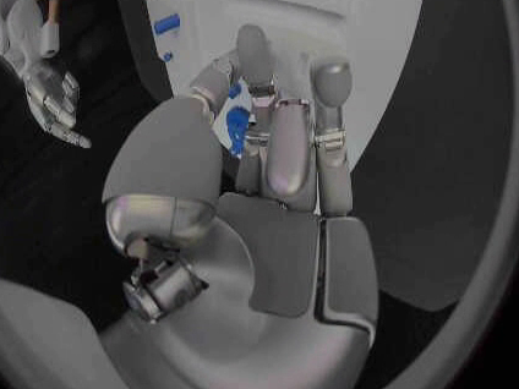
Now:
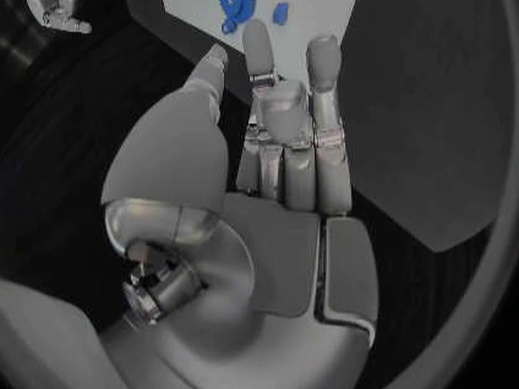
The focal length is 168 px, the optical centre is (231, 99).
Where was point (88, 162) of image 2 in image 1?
[99, 219]
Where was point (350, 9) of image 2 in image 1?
[350, 171]
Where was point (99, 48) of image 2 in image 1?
[111, 100]
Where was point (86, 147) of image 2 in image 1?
[97, 203]
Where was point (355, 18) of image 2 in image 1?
[355, 174]
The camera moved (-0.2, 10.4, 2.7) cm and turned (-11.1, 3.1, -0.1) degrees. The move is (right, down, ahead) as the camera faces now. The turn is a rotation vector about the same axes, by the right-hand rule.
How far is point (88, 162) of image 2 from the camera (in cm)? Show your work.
Match in image 1: (99, 219)
Lens distortion: too large to triangulate
Depth: about 55.6 cm
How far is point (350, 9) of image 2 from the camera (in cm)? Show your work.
Match in image 1: (350, 171)
Lens distortion: too large to triangulate
Depth: about 13.3 cm
